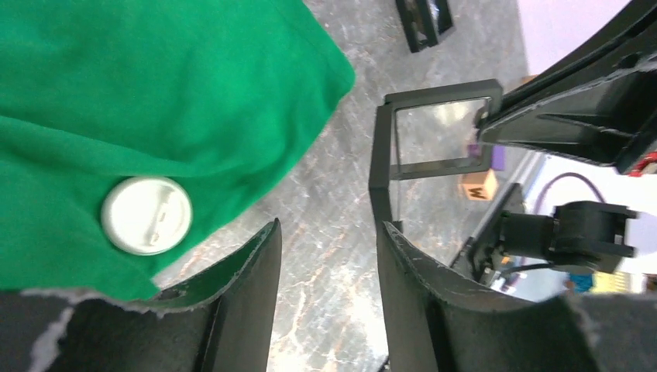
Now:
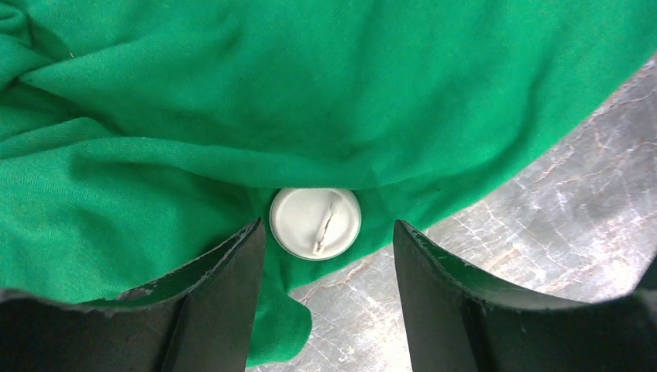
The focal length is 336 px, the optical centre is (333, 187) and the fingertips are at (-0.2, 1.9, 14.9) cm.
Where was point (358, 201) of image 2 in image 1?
[188, 194]
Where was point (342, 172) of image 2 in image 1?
[176, 165]
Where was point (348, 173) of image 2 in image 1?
[181, 166]
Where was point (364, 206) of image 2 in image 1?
[193, 197]
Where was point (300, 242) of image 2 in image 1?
[136, 238]
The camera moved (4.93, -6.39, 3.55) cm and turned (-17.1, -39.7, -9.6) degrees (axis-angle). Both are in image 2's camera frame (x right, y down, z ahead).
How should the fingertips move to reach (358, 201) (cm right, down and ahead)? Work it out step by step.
Match in image 1: (188, 194)
Lens distortion: small
Without the rotation = (188, 194) rotated by (17.1, 39.7, 9.6) degrees = (441, 85)
Shift in y = 85 - 201 = -116 px
Pixels from centre = 85 - 187 = -102 px
Depth = (focal length · move down - pixels from centre · move ahead) / shift = (336 · (-6.39) - (-102) · 3.55) / (-116) = (-2147.04 - (-362.1)) / (-116) = -1784.94 / (-116) = 15.4 cm
Right of the camera = (x - centre x) · depth / focal length = (358 - 333) · 15.4 / 336 = 1.1 cm
Down from the camera = (y - centre y) · depth / focal length = (201 - 187) · 15.4 / 336 = 0.6 cm
Offset = (right, down, depth) - fingertips = (1.1, 0.6, 15.4) - (-0.2, 1.9, 14.9) = (1.3, -1.3, 0.5) cm
Between the fingers? maybe
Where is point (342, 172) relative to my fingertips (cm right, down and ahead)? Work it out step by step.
Match in image 1: (176, 165)
Lens distortion: small
Without the rotation = (176, 165) rotated by (17.1, 39.7, 9.6) degrees = (434, 54)
Shift in y = 54 - 172 = -118 px
Pixels from centre = 54 - 187 = -133 px
Depth = (focal length · move down - pixels from centre · move ahead) / shift = (336 · (-6.39) - (-133) · 3.55) / (-118) = (-2147.04 - (-472.15)) / (-118) = -1674.89 / (-118) = 14.2 cm
Right of the camera = (x - centre x) · depth / focal length = (342 - 333) · 14.2 / 336 = 0.4 cm
Down from the camera = (y - centre y) · depth / focal length = (172 - 187) · 14.2 / 336 = -0.6 cm
Offset = (right, down, depth) - fingertips = (0.4, -0.6, 14.2) - (-0.2, 1.9, 14.9) = (0.6, -2.5, -0.7) cm
Between the fingers? no
